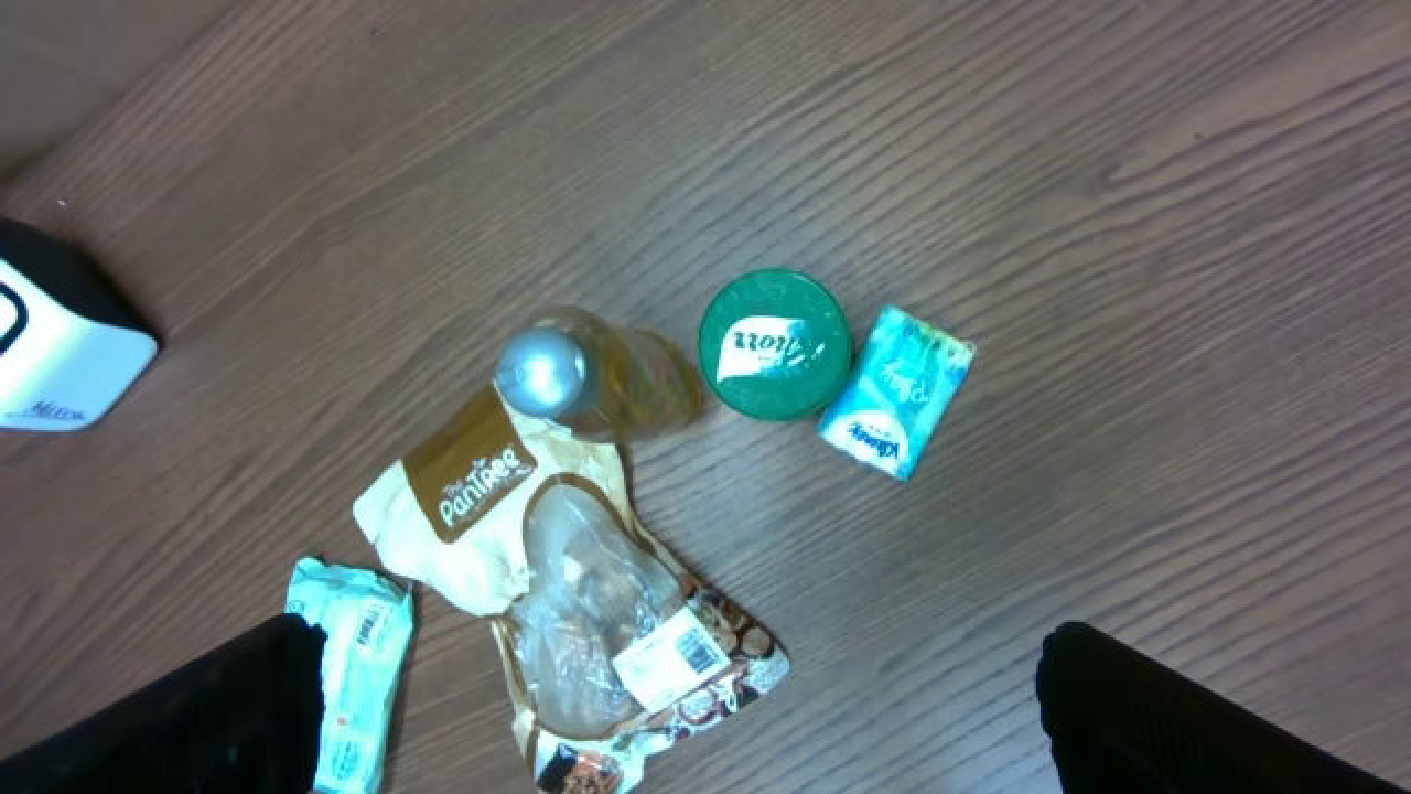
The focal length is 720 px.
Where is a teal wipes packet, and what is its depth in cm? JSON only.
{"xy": [878, 422], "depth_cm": 35.2}
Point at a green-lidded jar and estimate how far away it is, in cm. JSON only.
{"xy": [777, 342], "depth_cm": 29.9}
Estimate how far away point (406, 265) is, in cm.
42.9
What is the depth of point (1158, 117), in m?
0.355
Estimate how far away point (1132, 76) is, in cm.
35.7
